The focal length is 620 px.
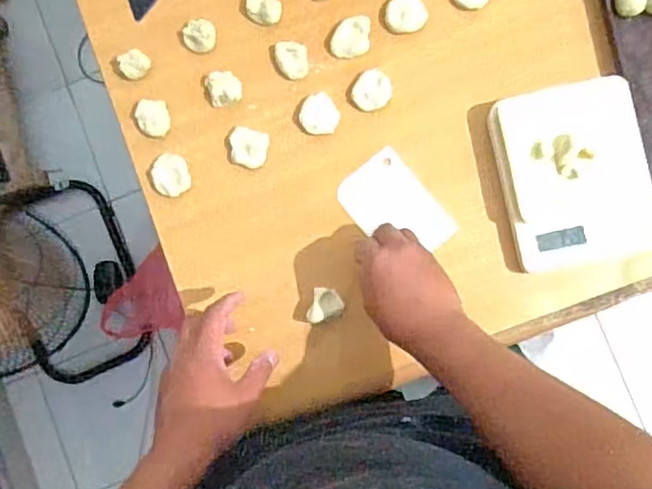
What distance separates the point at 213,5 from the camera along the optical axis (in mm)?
665

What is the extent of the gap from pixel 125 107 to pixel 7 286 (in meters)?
0.865

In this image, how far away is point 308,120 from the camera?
0.646 m

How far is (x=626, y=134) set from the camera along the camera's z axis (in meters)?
0.594

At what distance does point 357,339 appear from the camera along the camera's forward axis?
2.072ft

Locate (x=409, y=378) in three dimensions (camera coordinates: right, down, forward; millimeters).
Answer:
(84, 133, 617)

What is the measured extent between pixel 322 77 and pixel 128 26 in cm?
22.4

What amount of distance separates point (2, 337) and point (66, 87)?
0.640 m

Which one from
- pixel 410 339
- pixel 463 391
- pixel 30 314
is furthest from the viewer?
pixel 30 314

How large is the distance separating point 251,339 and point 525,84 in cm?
38.6

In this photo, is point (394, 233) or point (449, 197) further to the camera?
point (449, 197)

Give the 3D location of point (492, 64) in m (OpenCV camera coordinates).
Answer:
(0.171, -0.185, 0.637)

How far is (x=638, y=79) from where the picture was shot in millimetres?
637

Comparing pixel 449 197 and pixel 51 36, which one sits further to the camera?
pixel 51 36

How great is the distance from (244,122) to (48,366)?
0.973 meters

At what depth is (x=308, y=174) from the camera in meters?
0.647

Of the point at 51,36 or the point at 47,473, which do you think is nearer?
the point at 47,473

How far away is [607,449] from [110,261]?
1.231 m

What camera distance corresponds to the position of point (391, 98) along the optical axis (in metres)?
0.642

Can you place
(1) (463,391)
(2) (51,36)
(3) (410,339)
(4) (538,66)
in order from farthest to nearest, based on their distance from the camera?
1. (2) (51,36)
2. (4) (538,66)
3. (3) (410,339)
4. (1) (463,391)

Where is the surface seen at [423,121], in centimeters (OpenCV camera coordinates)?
(10.1, -12.8, 64.1)

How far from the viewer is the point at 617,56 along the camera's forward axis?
635mm

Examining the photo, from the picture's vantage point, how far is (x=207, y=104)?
65.1 centimetres
